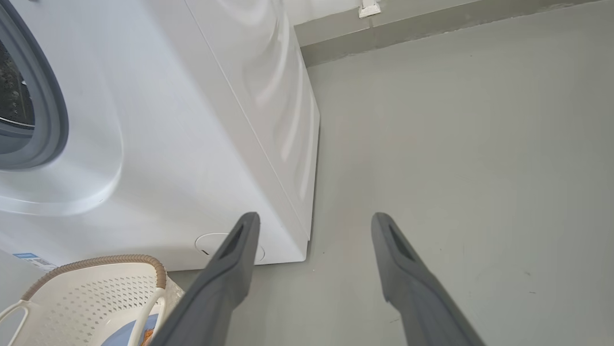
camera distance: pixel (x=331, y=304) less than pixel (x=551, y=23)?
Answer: Yes.
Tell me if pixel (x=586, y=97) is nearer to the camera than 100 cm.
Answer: Yes.
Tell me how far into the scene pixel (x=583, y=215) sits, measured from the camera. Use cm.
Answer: 38.9 cm.
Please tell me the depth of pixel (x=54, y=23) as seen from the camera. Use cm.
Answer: 21.2 cm.
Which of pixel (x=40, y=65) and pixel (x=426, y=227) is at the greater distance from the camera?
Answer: Pixel (x=426, y=227).
